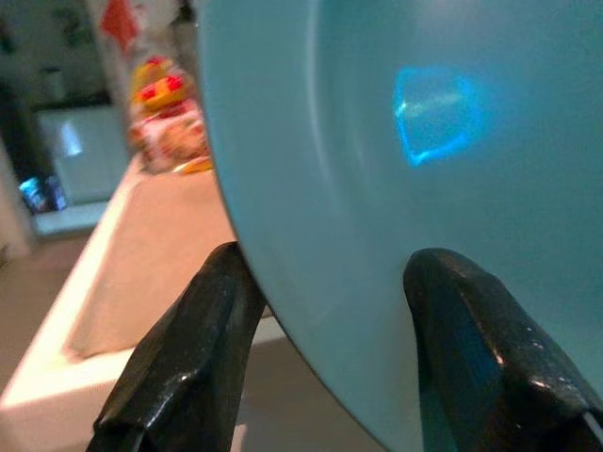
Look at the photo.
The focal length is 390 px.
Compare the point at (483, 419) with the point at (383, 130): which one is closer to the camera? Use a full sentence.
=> Measured from the camera, the closer of the point at (483, 419) and the point at (383, 130) is the point at (483, 419).
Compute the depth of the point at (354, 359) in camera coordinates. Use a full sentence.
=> The distance between the lens and the point at (354, 359) is 8.6 cm.
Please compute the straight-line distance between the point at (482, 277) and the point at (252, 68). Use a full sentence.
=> The point at (252, 68) lies at a distance from the point at (482, 277) of about 6.9 cm.
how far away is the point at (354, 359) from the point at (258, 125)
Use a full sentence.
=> The segment joining the point at (258, 125) and the point at (354, 359) has a length of 5.8 cm.
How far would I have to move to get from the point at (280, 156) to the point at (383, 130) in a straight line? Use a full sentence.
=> Measured in 3D, the distance from the point at (280, 156) to the point at (383, 130) is 3.4 cm.
